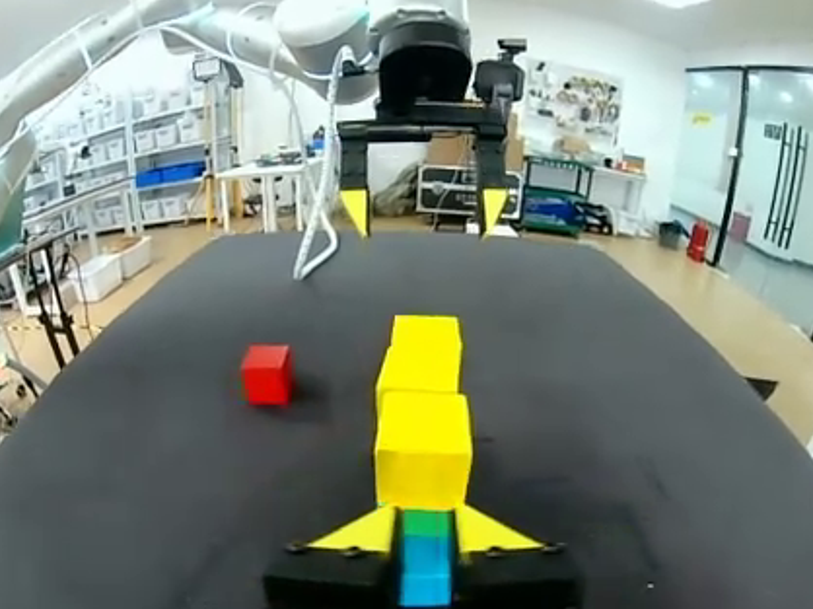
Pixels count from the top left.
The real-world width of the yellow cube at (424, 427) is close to 1.1in.
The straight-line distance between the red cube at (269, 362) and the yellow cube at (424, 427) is 7.0in.
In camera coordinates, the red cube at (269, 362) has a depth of 10.3in.
